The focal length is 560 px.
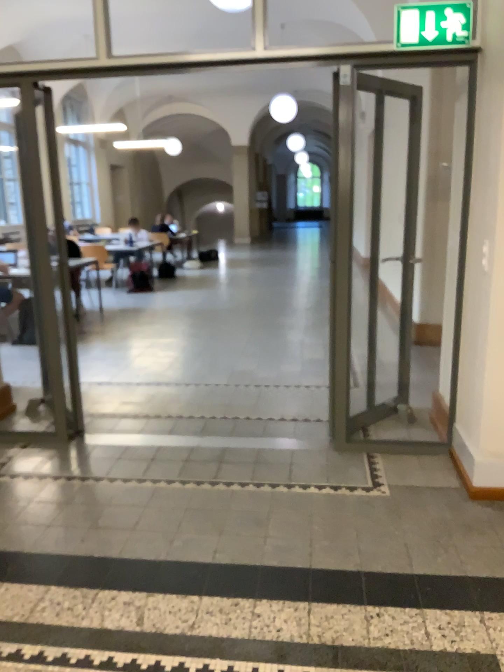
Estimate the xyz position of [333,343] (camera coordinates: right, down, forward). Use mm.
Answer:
(482, 89, 3285)

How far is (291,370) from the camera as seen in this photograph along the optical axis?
4809 mm

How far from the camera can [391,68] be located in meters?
2.89

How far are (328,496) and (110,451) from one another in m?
1.35

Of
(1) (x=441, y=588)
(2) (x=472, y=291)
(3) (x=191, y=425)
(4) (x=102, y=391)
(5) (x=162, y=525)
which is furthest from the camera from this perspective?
(4) (x=102, y=391)

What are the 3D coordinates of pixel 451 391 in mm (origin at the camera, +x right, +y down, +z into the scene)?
(1164, 363, 3264)

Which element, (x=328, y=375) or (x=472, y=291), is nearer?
(x=472, y=291)

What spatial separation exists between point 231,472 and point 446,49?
2447mm

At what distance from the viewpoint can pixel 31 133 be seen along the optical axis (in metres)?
3.17

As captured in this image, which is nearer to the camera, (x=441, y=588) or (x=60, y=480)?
(x=441, y=588)

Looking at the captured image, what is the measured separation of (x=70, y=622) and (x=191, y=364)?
3052 mm

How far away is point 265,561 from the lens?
2.32m

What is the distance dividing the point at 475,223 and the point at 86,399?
2.94 m

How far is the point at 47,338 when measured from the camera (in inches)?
136

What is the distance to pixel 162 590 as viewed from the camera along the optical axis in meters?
2.15

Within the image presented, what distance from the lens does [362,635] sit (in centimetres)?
192

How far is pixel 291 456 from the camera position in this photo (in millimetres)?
3283

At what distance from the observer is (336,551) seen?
7.84 ft

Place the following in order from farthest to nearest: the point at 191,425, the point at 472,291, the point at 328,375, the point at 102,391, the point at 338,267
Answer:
the point at 102,391, the point at 191,425, the point at 328,375, the point at 338,267, the point at 472,291

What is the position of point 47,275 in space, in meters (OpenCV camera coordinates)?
(-1.21, -0.32, 3.35)

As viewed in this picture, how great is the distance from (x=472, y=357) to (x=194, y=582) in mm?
1709

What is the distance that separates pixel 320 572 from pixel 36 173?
2.57 metres

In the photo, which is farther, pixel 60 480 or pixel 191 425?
pixel 191 425
